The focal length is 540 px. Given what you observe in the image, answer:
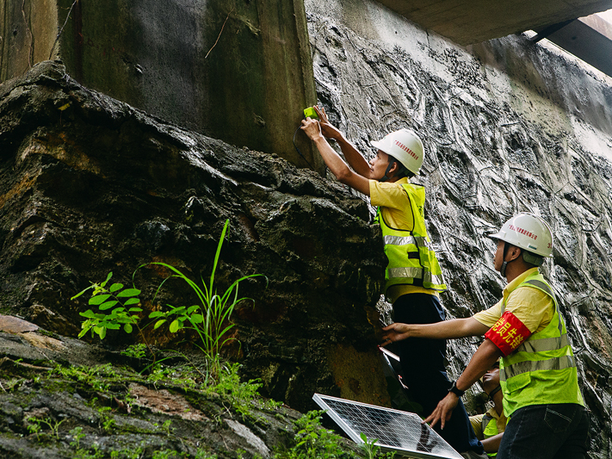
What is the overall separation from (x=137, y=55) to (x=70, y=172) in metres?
0.96

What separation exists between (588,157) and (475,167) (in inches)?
129

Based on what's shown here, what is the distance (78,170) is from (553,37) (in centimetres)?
882

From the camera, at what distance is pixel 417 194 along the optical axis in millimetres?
3985

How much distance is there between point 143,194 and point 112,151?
30 centimetres

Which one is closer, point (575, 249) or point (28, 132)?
point (28, 132)

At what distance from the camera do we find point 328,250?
3.57 m

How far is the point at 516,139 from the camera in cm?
848

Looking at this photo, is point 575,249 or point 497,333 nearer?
point 497,333

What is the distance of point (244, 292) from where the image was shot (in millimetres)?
3227

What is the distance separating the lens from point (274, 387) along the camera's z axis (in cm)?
300

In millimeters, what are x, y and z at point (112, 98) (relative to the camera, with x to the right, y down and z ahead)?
(-1123, -759, 3183)

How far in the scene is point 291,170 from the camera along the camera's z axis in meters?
3.99

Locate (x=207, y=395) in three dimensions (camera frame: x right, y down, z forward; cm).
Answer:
(-42, 71, 233)

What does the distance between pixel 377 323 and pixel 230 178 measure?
1.43 meters

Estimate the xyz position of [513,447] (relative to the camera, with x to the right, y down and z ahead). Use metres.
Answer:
(1.21, 1.28, 3.17)

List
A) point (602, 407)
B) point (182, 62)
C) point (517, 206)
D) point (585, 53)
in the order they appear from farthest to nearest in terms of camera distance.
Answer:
point (585, 53), point (517, 206), point (602, 407), point (182, 62)

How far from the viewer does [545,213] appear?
8149mm

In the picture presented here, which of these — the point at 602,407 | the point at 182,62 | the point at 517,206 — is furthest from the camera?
the point at 517,206

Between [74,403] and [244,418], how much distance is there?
673 millimetres

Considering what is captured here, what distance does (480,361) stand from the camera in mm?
3352

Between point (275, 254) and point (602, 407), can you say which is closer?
point (275, 254)

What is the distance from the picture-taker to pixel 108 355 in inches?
98.5
